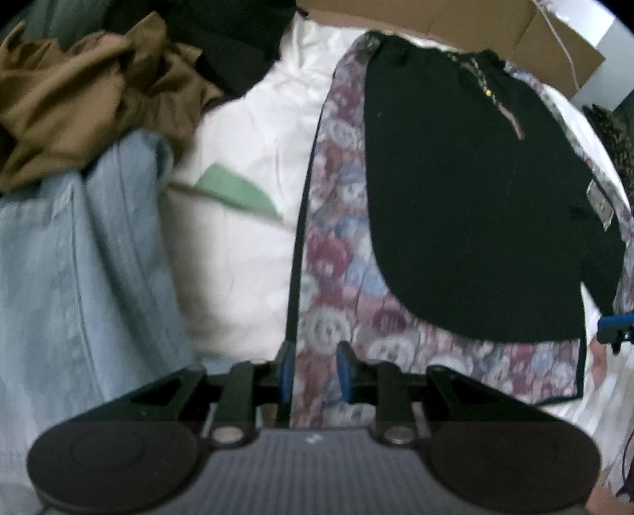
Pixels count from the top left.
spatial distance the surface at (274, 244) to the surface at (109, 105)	16.0 cm
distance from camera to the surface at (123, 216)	13.9 cm
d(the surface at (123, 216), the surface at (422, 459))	17.3 cm
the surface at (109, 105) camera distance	13.1 cm
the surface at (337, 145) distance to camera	24.3 cm
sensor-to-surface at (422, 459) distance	4.6 cm
